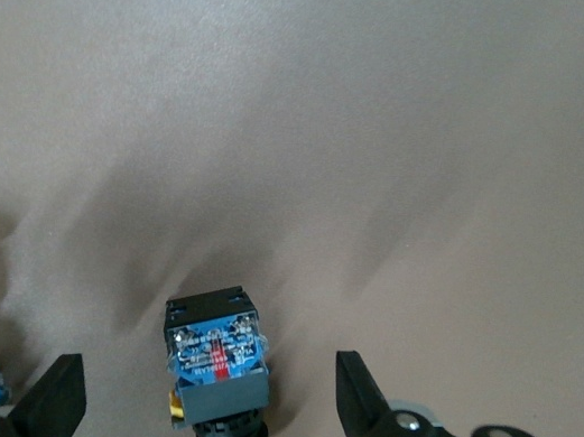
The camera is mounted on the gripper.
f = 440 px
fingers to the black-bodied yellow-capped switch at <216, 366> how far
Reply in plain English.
Distance is 1.0 centimetres.
